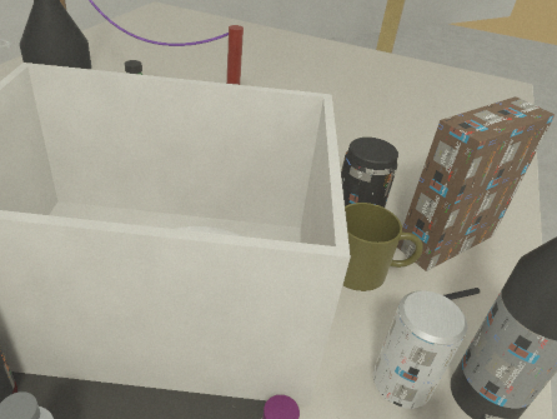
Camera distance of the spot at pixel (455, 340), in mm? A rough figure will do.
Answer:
460
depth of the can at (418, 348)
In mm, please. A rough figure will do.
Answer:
467
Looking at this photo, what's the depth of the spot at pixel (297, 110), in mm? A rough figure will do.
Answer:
622
